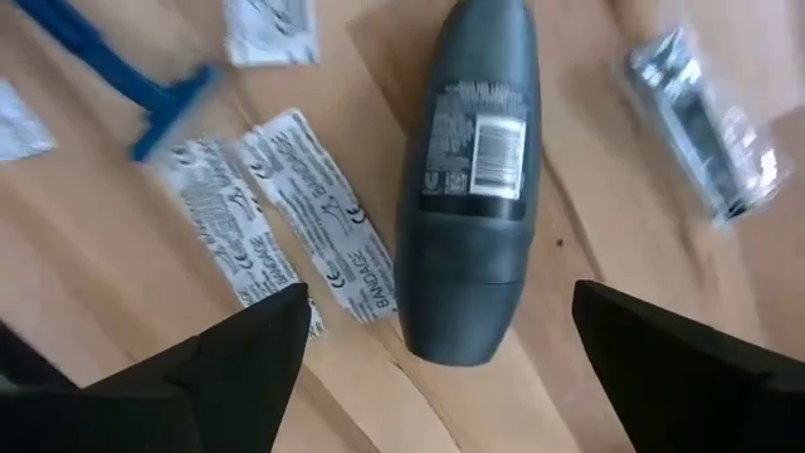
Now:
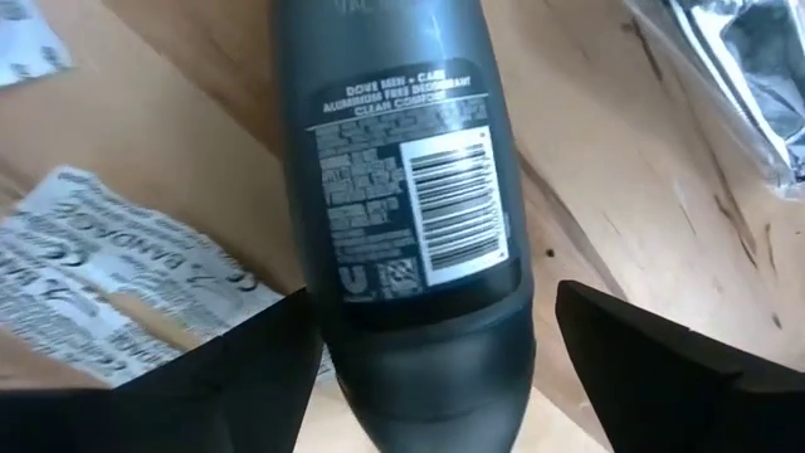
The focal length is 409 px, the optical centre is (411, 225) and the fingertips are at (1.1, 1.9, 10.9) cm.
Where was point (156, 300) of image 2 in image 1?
[294, 219]
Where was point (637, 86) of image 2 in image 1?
[624, 137]
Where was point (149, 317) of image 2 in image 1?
[282, 231]
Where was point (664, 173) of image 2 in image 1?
[643, 202]
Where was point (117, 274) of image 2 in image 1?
[281, 192]
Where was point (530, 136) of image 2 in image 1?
[555, 149]
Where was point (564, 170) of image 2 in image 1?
[577, 185]
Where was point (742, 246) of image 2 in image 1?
[692, 270]
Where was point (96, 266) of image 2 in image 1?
[273, 181]
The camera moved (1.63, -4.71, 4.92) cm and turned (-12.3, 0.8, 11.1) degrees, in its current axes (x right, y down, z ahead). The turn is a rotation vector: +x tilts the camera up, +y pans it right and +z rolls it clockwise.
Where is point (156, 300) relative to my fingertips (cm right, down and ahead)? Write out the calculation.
In image 1: (294, 219)
Lens distortion: small
Without the rotation = (294, 219) rotated by (12.3, -0.8, -11.1) degrees = (278, 154)
Shift in y = 154 − 300 = -146 px
Pixels from centre = 154 − 225 = -71 px
Depth = (focal length × move down − pixels from centre × move ahead) ÷ shift = (409 × (-4.71) − (-71) × 4.92) ÷ (-146) = (-1926.39 − (-349.32)) ÷ (-146) = -1577.07 ÷ (-146) = 10.8 cm
Right of the camera = (x − centre x) × depth ÷ focal length = (156 − 411) × 10.8 ÷ 409 = -6.7 cm
Down from the camera = (y − centre y) × depth ÷ focal length = (300 − 225) × 10.8 ÷ 409 = 2.0 cm
From the fingertips = (right, down, depth) − fingertips = (-6.7, 2.0, 10.8) − (1.1, 1.9, 10.9) = (-7.8, 0.1, -0.1) cm
Between the fingers? no
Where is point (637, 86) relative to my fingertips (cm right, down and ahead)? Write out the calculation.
In image 1: (624, 137)
Lens distortion: small
Without the rotation = (624, 137) rotated by (12.3, -0.8, -11.1) degrees = (603, -3)
Shift in y = -3 − 86 = -89 px
Pixels from centre = -3 − 225 = -228 px
Depth = (focal length × move down − pixels from centre × move ahead) ÷ shift = (409 × (-4.71) − (-228) × 4.92) ÷ (-89) = (-1926.39 − (-1121.76)) ÷ (-89) = -804.63 ÷ (-89) = 9.0 cm
Right of the camera = (x − centre x) × depth ÷ focal length = (637 − 411) × 9.0 ÷ 409 = 5.0 cm
Down from the camera = (y − centre y) × depth ÷ focal length = (86 − 225) × 9.0 ÷ 409 = -3.1 cm
From the fingertips = (right, down, depth) − fingertips = (5.0, -3.1, 9.0) − (1.1, 1.9, 10.9) = (3.9, -5.0, -1.9) cm
Between the fingers? no
